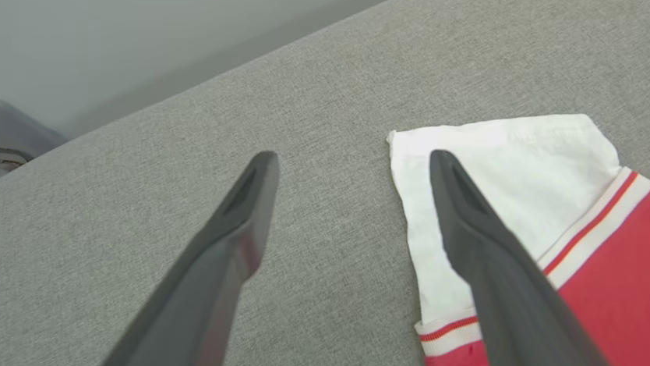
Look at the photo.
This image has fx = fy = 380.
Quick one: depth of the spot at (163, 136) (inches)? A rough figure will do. The camera is 11 inches from the spot at (163, 136).
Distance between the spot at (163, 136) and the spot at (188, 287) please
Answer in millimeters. Straight line: 245 millimeters.
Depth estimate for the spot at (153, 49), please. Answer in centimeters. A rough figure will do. Its depth is about 50 centimeters.
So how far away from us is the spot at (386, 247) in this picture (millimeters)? 230 millimeters, roughly.
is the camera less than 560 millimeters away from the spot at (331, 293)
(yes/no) yes
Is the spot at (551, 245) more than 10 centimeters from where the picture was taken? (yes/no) yes
